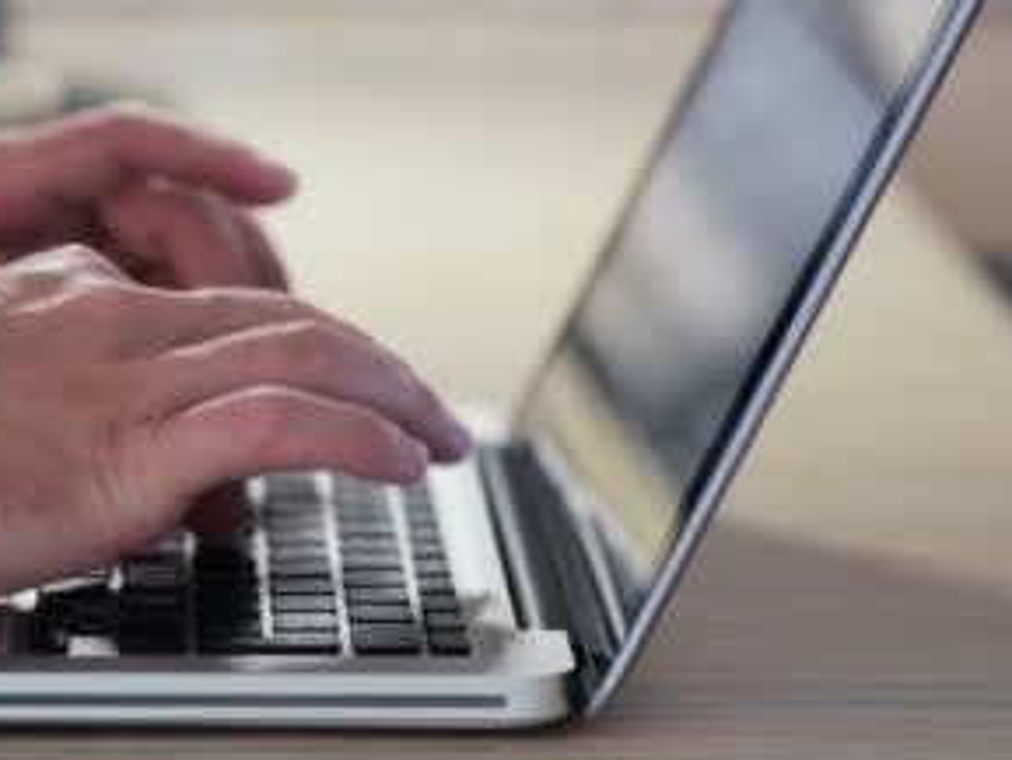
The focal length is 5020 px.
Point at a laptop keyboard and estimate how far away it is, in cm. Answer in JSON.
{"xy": [278, 583], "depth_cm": 116.0}
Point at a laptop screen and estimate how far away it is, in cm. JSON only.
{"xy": [765, 176], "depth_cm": 119.0}
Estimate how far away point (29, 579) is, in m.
1.11
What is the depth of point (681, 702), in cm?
112.9
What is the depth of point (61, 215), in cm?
136.5
